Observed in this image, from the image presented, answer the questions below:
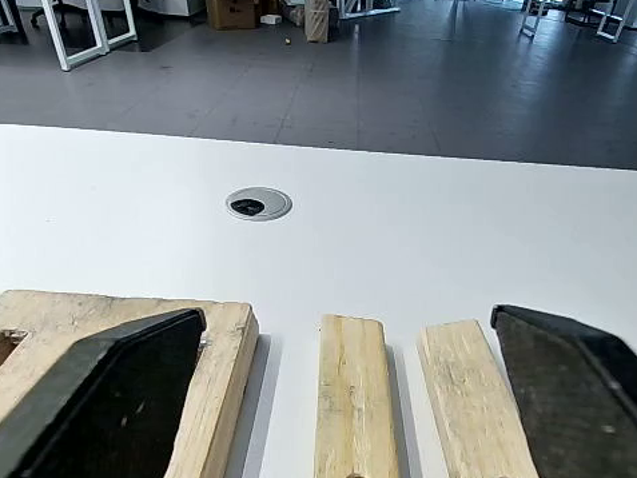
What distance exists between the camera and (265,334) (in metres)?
0.245

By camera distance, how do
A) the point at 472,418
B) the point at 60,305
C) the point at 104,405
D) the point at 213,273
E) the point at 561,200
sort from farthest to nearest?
the point at 561,200 → the point at 213,273 → the point at 60,305 → the point at 472,418 → the point at 104,405

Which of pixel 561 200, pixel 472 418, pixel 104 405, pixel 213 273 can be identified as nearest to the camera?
pixel 104 405

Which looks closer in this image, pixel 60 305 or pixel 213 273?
pixel 60 305

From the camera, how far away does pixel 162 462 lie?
74 millimetres

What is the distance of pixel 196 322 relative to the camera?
9.4 cm

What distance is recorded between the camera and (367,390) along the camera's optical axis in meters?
0.185

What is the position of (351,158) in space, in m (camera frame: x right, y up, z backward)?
(0.037, 0.087, -0.459)

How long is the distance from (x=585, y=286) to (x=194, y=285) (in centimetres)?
28.7

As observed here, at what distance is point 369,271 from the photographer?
299 millimetres

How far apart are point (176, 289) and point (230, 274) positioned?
36mm

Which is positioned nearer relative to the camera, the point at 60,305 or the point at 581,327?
the point at 581,327

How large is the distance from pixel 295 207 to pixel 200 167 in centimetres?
11.8

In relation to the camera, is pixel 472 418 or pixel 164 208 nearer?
pixel 472 418

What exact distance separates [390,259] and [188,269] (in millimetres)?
149

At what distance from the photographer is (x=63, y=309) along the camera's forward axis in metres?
0.225

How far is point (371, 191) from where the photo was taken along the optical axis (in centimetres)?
40.1

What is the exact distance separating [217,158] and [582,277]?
1.182 feet

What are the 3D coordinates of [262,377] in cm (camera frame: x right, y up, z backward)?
(-3.1, -7.6, -21.9)

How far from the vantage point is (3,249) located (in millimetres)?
312

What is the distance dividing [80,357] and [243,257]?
0.243 metres

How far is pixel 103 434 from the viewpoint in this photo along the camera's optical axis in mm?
62

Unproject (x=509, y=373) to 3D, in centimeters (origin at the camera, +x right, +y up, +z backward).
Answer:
(4.2, -2.9, -8.4)
